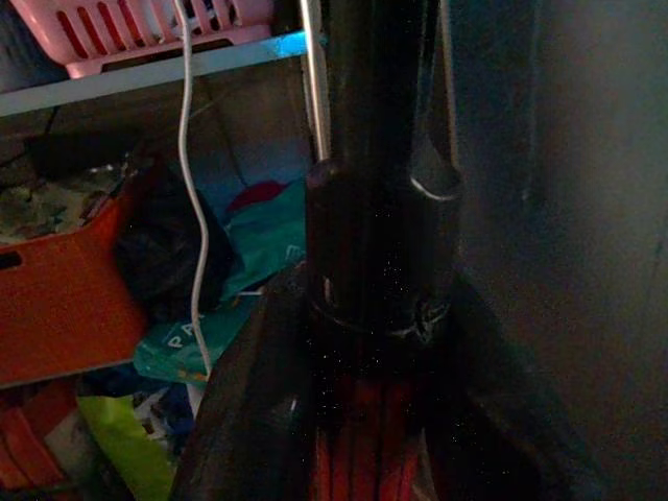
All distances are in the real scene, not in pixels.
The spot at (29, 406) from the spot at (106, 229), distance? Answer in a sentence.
From the spot at (29, 406) to the spot at (106, 229) it is 32.4 centimeters.
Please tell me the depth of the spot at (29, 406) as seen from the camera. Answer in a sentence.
The spot at (29, 406) has a depth from the camera of 60.7 centimeters.
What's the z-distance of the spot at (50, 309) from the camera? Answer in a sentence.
The spot at (50, 309) has a depth from the camera of 51.2 centimeters.
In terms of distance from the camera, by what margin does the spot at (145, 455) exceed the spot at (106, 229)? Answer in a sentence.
Compared with the spot at (106, 229), the spot at (145, 455) is farther from the lens by 18.0 centimeters.
